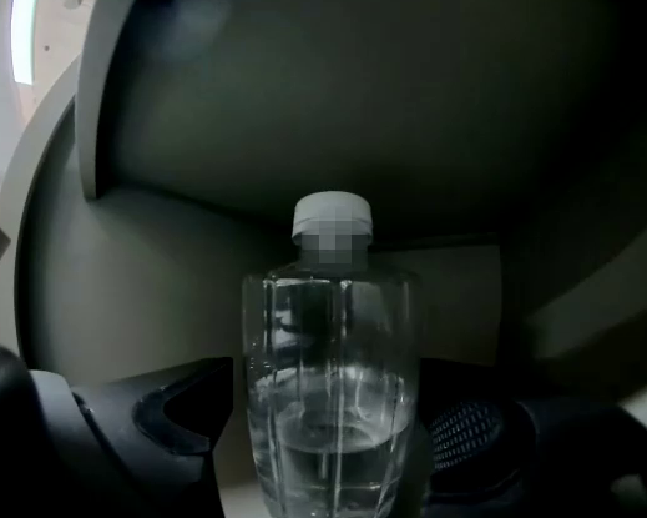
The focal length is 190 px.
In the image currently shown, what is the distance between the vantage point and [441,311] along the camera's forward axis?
0.827 feet

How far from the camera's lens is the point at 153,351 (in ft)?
0.344

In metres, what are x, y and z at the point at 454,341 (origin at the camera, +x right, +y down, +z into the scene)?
(0.198, 0.123, 0.237)

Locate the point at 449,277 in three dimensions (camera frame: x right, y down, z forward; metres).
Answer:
(0.189, 0.027, 0.251)

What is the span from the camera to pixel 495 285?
214 millimetres

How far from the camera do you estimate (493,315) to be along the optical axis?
211 millimetres

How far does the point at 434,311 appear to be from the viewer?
25.7 cm

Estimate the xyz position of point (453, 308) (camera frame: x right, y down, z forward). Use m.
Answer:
(0.194, 0.073, 0.244)

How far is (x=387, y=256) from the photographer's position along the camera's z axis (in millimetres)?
301

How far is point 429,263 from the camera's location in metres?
0.268

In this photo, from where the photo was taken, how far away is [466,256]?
24.0cm

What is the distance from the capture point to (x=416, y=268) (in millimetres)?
277
